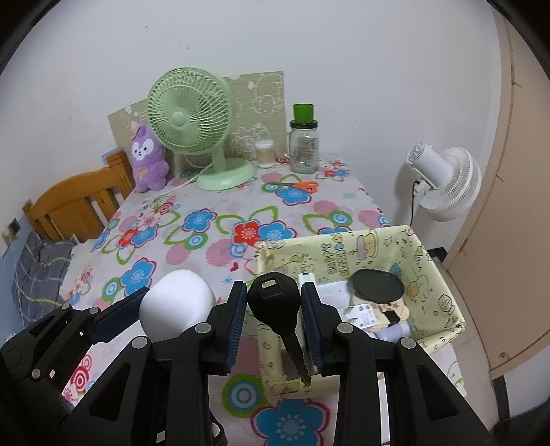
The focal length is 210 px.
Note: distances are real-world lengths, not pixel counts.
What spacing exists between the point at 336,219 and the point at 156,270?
354 mm

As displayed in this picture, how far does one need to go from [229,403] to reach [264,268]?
168 mm

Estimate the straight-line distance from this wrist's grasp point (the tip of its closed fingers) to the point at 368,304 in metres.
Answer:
0.13

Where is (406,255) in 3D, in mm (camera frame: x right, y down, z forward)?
(170, 26, 233)

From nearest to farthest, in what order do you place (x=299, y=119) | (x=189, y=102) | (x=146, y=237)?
(x=189, y=102) < (x=146, y=237) < (x=299, y=119)

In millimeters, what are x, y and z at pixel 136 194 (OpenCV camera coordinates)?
(-448, -134, 583)

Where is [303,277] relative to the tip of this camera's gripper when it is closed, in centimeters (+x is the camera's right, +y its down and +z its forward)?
(3.5, 1.4, 11.8)

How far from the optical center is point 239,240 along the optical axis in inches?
14.99

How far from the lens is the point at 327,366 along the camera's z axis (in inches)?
2.54

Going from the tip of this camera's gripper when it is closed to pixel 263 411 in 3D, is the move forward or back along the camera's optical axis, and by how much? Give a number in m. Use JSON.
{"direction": "forward", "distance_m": 0.046}

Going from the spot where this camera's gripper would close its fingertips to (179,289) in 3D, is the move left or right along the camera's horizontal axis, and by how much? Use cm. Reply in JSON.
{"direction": "left", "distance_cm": 5.8}

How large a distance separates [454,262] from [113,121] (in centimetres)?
185.0

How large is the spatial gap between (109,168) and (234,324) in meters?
0.80

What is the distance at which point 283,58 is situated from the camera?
443mm

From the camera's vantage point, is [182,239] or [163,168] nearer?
[182,239]

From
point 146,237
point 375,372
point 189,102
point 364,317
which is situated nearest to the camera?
point 375,372

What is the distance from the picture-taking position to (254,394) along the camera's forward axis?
7.54 inches

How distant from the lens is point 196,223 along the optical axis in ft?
1.42

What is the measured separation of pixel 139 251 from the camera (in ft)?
1.25

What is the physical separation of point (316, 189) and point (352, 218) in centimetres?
12.9

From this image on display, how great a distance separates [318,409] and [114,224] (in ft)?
2.01

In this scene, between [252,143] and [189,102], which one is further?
[252,143]

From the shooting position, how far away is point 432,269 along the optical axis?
0.604 ft

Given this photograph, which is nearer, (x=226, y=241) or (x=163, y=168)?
(x=226, y=241)

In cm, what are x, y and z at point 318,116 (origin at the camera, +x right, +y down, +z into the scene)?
(14.1, -36.9, 57.1)

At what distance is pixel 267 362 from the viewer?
0.456ft

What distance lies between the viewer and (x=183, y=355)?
6.1cm
